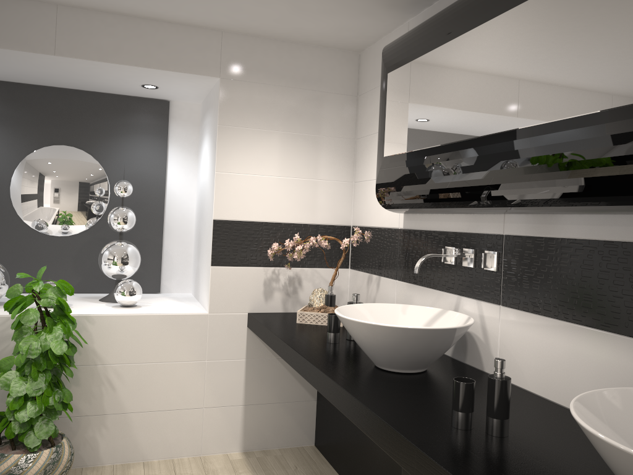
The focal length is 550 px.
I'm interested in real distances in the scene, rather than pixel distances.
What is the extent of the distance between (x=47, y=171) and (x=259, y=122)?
59.2 inches

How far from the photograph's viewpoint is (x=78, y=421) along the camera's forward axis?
3017 millimetres

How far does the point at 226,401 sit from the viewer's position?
3291mm

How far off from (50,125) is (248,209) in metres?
1.54

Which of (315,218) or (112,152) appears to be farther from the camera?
(112,152)

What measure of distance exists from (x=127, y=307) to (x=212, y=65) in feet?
5.04

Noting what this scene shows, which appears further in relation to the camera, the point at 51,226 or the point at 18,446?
the point at 51,226

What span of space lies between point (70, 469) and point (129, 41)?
228cm

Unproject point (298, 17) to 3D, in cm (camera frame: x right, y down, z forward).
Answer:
(-10, -110, 299)

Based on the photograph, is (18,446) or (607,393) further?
(18,446)

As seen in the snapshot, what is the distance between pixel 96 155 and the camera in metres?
3.79

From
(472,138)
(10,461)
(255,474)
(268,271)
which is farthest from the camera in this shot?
(268,271)

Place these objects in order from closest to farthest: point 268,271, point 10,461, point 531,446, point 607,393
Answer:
1. point 607,393
2. point 531,446
3. point 10,461
4. point 268,271

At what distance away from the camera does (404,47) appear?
2.46 m

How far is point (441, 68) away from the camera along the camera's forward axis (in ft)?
7.01

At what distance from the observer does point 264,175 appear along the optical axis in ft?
11.0

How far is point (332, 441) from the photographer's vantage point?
320 cm

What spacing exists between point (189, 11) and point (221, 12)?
0.18 m

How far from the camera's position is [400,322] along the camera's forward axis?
2.44 m

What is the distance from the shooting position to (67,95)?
373 centimetres

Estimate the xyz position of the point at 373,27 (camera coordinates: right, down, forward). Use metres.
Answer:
(0.32, -1.08, 3.09)

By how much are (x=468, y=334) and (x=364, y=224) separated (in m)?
1.20

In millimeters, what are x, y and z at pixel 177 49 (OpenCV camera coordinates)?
(-806, -985, 3170)
